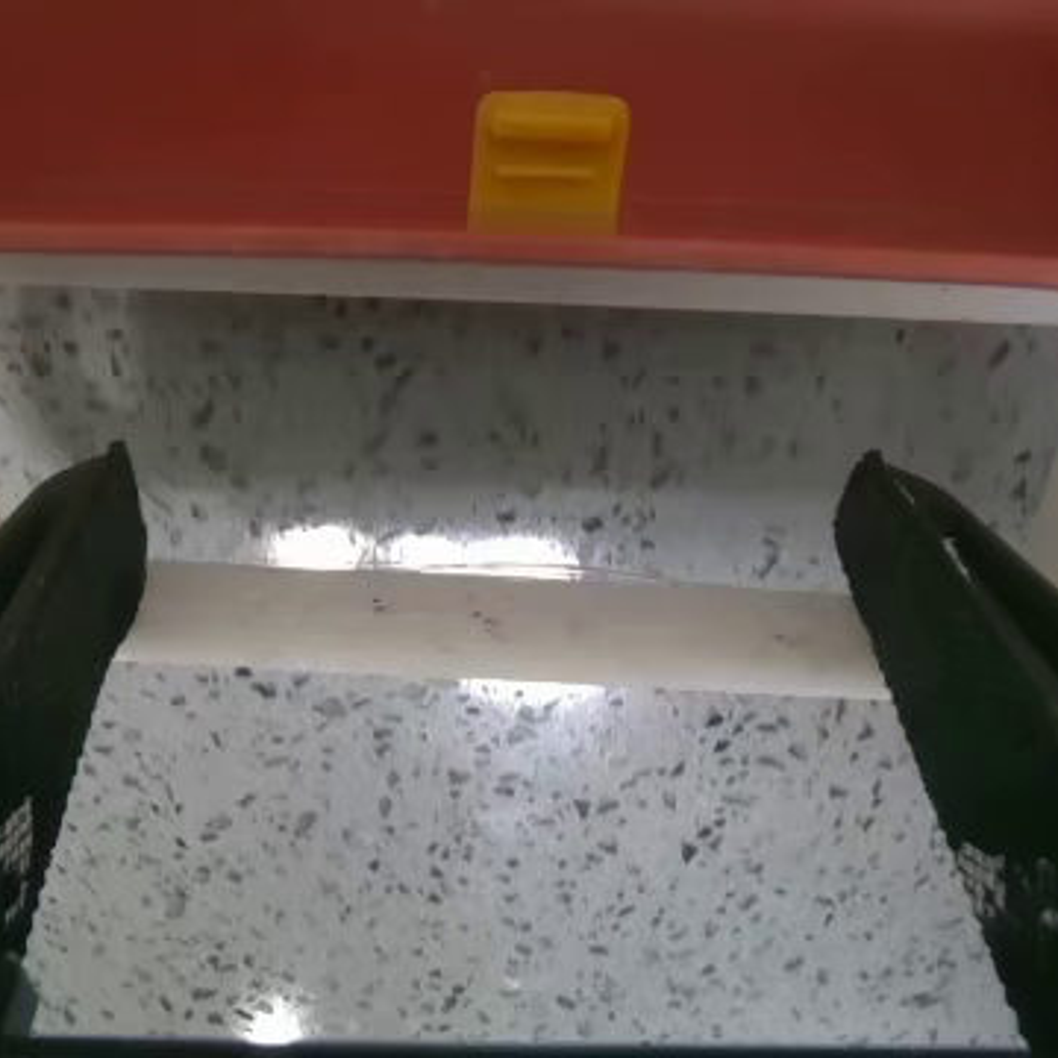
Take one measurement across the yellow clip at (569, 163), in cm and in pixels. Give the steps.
Real size ≈ 1.6 cm
Edge pixels: (471, 163), (624, 163)
Apparent size = 624 − 471 = 153 px
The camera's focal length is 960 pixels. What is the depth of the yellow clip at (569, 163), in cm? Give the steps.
Depth = focal length × real size ÷ apparent size = 960 × 1.6 ÷ 153 = 10.0 cm
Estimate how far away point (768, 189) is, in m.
0.13
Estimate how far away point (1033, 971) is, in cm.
8.2
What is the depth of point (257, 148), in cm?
12.7
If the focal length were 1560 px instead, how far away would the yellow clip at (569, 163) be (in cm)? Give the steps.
Depth = focal length × real size ÷ apparent size = 1560 × 1.6 ÷ 153 = 16.3 cm
